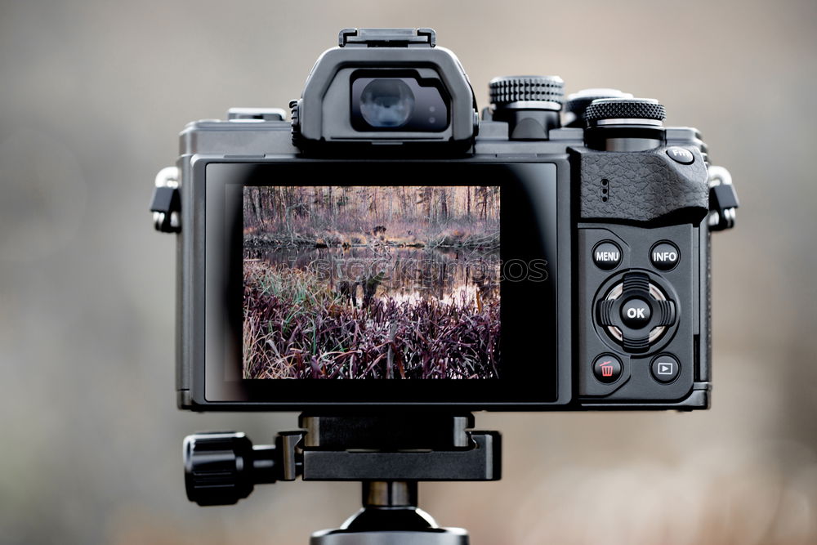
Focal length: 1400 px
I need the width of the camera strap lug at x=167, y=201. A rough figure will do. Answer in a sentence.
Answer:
The true width of the camera strap lug at x=167, y=201 is 7 mm.
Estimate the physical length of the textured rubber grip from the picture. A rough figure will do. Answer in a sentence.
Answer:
Along its longest axis, the textured rubber grip measures 28 mm.
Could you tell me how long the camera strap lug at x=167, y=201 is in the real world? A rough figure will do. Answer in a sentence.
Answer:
Based on the photo, the length of the camera strap lug at x=167, y=201 is estimated at 14 mm.
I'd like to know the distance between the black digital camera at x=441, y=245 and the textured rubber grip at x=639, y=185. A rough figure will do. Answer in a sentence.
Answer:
As the crow flies, the black digital camera at x=441, y=245 to the textured rubber grip at x=639, y=185 is 45 mm.
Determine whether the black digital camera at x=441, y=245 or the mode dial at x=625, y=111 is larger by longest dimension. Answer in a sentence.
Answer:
Judging true size, the larger of the black digital camera at x=441, y=245 and the mode dial at x=625, y=111 is the black digital camera.
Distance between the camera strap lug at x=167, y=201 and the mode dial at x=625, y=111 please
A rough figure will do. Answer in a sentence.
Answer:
A straight line from the camera strap lug at x=167, y=201 to the mode dial at x=625, y=111 would be 101 mm long.
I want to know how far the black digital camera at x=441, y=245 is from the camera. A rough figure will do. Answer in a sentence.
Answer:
The camera is separated from the black digital camera at x=441, y=245 by 301 mm.
